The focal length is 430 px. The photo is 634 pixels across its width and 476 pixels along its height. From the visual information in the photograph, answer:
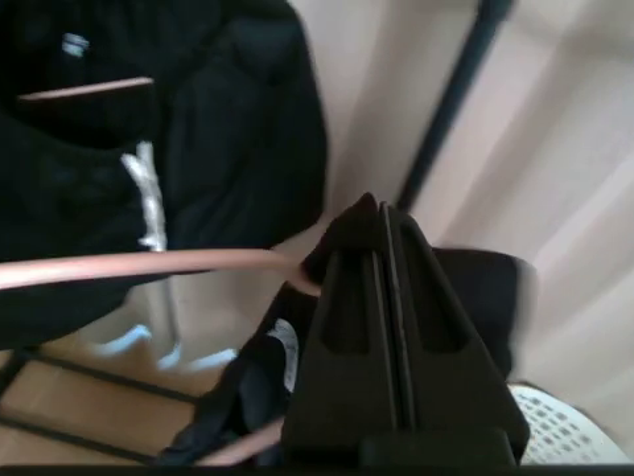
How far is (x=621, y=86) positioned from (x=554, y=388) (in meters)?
0.739

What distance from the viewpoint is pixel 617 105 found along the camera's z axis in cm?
43.6

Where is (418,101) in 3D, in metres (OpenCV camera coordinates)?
(0.123, -0.166, 0.511)

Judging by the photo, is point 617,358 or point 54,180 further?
point 617,358

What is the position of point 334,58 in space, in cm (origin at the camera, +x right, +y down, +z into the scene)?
(2.2, -21.0, 50.2)

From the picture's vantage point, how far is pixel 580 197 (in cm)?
53.3

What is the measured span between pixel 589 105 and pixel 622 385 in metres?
0.677

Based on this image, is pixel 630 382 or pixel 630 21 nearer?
pixel 630 21

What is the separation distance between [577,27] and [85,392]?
1293mm

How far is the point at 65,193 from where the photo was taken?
0.441m

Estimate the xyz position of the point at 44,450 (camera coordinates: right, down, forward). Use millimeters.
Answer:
(-648, 505, 1046)

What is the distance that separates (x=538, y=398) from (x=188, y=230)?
92.7cm

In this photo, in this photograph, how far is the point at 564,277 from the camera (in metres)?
0.652

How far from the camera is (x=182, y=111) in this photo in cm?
42.3

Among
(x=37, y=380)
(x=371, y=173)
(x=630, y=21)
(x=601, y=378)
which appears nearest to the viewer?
(x=630, y=21)

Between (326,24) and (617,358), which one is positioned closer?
(326,24)

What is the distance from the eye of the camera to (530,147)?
20.34 inches

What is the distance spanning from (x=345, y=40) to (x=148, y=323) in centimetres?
89.7

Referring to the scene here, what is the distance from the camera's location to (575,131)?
477 millimetres

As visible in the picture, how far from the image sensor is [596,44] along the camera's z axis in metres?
0.405

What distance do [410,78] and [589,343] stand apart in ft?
2.034

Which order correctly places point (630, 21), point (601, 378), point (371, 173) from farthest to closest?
point (601, 378), point (371, 173), point (630, 21)

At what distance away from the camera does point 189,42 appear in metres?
0.411
